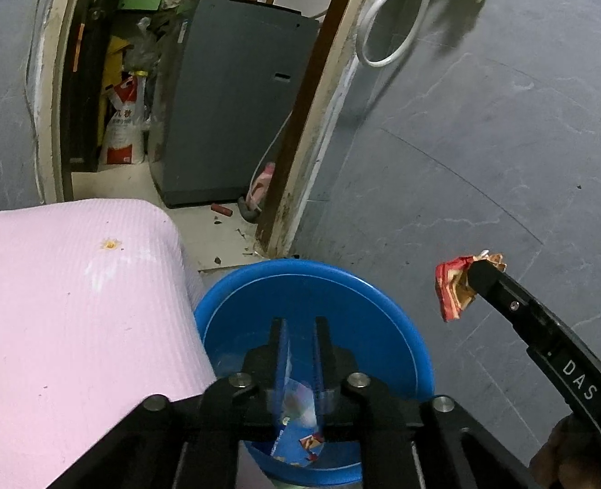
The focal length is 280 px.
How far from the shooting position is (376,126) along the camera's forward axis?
71.5 centimetres

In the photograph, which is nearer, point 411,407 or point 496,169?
point 411,407

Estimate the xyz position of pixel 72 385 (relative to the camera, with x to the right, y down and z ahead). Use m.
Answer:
(-0.109, 0.066, 0.086)

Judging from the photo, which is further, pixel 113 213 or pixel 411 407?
pixel 113 213

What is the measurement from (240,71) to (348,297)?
866mm

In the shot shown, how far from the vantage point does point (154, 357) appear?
0.390 feet

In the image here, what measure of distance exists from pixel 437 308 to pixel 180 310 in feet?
2.008

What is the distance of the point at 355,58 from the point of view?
0.617 metres

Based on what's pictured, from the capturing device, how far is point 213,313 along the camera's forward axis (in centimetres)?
27.0

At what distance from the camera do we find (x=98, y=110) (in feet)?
3.183

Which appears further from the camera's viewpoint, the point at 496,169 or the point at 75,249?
the point at 496,169

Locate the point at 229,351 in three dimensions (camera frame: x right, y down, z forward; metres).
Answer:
(-0.099, 0.151, 0.364)

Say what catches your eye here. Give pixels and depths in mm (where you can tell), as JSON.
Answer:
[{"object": "pink mat", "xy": [44, 303]}, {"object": "blurred blue wrapper", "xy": [294, 407]}, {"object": "blue basin", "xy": [340, 293], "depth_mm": 367}]

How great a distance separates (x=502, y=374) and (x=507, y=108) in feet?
1.856

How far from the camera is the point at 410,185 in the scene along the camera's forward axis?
648 millimetres

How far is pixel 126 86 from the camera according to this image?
3.362 feet

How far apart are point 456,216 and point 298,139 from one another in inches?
19.29

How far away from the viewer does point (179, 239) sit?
0.241 meters
